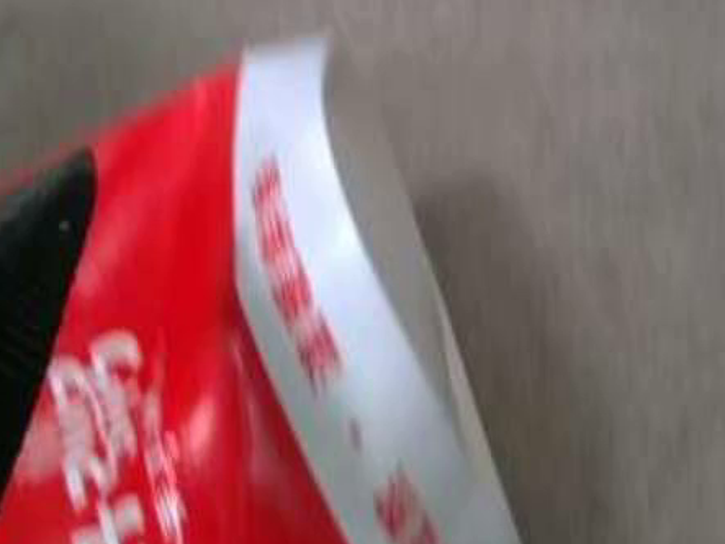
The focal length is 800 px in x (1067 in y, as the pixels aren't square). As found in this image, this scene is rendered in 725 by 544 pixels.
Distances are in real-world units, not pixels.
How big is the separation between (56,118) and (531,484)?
0.693 feet

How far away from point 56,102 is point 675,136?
232 mm

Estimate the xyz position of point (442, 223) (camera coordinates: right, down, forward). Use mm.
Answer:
(25, -12, 250)

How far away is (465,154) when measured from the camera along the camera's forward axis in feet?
0.83

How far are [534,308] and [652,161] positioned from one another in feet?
0.16

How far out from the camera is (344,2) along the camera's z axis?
0.938ft

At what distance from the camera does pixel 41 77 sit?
12.71 inches

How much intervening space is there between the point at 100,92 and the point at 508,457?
7.50 inches

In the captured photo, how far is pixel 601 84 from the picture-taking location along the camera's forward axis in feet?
0.81

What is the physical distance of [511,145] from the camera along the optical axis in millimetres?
250

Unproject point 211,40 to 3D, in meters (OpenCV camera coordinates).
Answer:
(-0.058, -0.067, 0.301)

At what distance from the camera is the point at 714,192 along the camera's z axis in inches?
8.89

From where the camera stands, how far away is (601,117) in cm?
24.3

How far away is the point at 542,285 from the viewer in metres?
0.23

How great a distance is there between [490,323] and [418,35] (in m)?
0.08

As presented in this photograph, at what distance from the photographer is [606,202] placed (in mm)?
236

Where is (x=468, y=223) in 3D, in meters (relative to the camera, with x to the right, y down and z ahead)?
(0.033, -0.012, 0.247)
